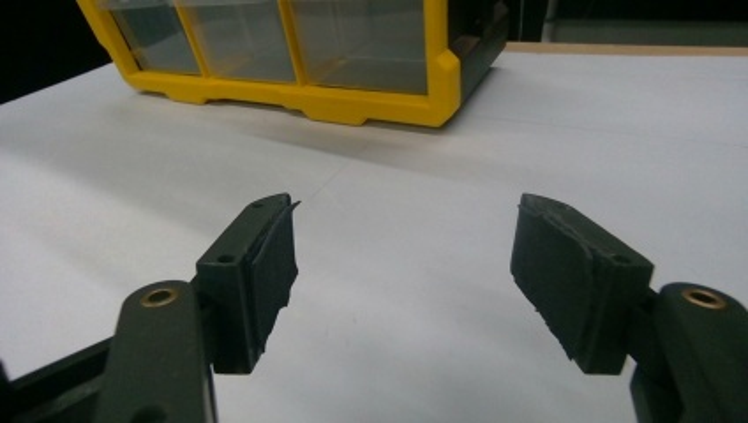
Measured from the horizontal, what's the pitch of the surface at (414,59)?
89°

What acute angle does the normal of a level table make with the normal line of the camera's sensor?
51°

